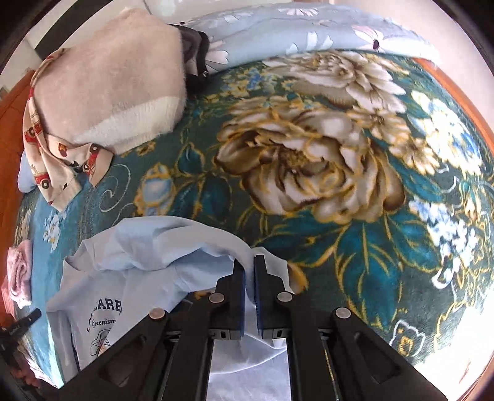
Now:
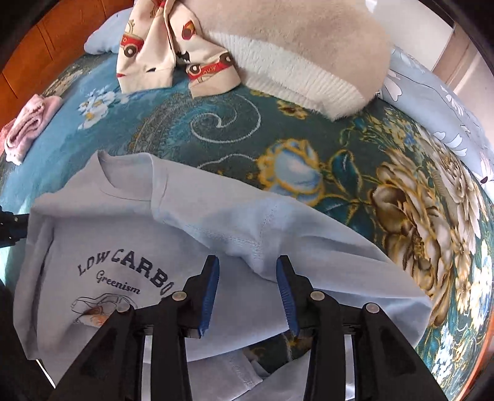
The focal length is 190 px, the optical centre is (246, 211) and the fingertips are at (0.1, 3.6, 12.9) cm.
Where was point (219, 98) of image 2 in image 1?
[106, 176]
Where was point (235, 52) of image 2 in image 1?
[95, 141]
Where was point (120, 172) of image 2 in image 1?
[80, 260]
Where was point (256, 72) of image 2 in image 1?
[115, 142]
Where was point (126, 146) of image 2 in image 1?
[77, 244]
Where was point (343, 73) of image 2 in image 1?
[157, 93]
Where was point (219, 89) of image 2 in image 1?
[103, 170]
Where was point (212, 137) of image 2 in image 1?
[110, 206]
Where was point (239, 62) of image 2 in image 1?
[102, 144]
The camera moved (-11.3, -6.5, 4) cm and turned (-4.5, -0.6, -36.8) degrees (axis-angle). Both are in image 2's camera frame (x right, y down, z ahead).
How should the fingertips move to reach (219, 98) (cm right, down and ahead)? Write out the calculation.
Same point in image 1: (106, 176)
Lens distortion: too large to triangulate
Depth by eye ~ 20.9 cm
Right of the camera ~ -3.4 cm
Down from the camera ~ -14.5 cm
Offset = (right, down, depth) - fingertips = (-3.4, -14.5, 20.9) - (0.1, 3.6, 12.9) = (-3.5, -18.1, 8.0) cm
Would closing now pinch that exact spot? no
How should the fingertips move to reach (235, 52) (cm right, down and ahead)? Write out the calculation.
Same point in image 1: (95, 141)
Lens distortion: too large to triangulate
Depth by eye ~ 17.7 cm
Right of the camera ~ -1.4 cm
Down from the camera ~ -20.2 cm
Offset = (right, down, depth) - fingertips = (-1.4, -20.2, 17.7) - (0.1, 3.6, 12.9) = (-1.5, -23.8, 4.8) cm
Would closing now pinch that exact spot? no
